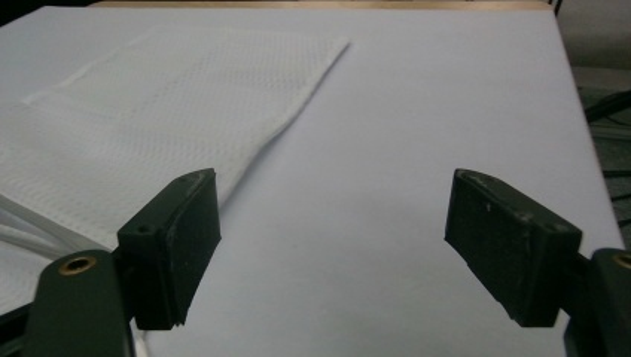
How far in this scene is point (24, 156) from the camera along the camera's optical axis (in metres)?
0.275

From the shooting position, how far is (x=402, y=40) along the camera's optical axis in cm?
32.2

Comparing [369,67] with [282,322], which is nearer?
[282,322]

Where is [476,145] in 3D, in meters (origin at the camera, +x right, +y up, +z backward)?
(0.103, 0.021, -0.205)

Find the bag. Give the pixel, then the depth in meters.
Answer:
(162, 112), 0.294 meters

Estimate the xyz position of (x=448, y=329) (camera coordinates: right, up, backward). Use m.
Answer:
(0.055, -0.063, -0.133)

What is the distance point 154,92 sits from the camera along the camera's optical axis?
32.4cm

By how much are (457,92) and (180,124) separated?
0.226 metres

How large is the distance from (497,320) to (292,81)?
24.1 cm

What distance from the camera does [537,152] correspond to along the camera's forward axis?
7.66 inches

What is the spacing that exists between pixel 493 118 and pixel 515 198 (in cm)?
16.9

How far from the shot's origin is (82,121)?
305mm

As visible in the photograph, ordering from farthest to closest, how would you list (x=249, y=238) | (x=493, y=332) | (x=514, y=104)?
(x=514, y=104)
(x=249, y=238)
(x=493, y=332)

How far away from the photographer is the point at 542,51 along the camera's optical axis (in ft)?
0.898

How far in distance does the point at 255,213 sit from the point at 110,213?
0.330ft

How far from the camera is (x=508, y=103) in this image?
230 mm

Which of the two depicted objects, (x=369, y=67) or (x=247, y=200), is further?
(x=369, y=67)

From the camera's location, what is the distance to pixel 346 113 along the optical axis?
9.84 inches
